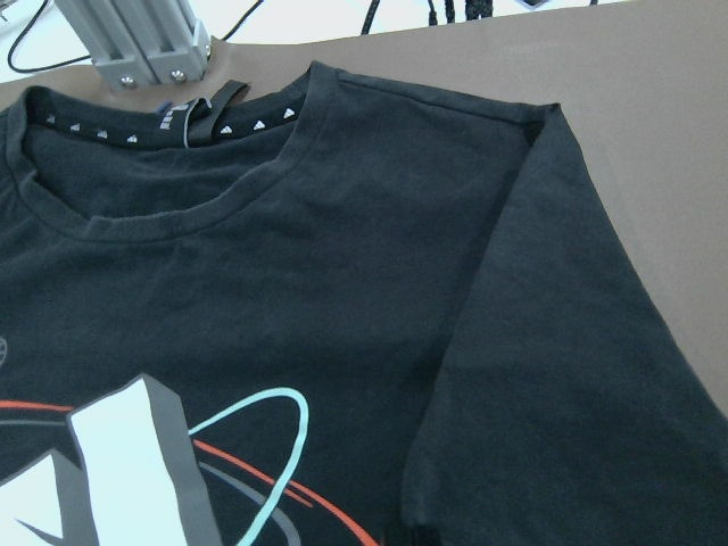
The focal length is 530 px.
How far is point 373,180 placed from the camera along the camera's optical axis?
0.283 metres

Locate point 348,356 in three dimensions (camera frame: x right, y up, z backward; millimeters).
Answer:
(-8, -38, -235)

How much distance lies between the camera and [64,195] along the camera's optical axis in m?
0.306

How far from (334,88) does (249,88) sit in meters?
0.055

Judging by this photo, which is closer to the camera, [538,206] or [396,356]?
[396,356]

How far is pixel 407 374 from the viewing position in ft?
0.754

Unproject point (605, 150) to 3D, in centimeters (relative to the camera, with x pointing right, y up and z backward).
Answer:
(12.7, 6.4, -27.8)

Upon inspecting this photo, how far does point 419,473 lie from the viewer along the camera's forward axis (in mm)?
208

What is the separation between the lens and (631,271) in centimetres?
24.3

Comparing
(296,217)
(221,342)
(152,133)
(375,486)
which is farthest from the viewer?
(152,133)

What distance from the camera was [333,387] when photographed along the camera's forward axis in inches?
9.02

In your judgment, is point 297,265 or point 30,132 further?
point 30,132

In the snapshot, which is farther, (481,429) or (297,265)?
(297,265)

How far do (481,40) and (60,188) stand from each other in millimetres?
269

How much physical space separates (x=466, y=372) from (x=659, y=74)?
212 mm

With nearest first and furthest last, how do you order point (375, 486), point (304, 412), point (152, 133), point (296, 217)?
point (375, 486)
point (304, 412)
point (296, 217)
point (152, 133)

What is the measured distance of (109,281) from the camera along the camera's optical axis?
274 millimetres

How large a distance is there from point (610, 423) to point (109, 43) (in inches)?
13.56

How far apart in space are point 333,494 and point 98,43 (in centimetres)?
29.7

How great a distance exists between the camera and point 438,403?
221mm

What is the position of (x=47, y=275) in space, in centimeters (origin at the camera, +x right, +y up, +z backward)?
(-16.8, -0.2, -27.7)

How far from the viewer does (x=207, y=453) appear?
0.226 metres

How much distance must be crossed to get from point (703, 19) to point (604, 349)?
23.1 cm
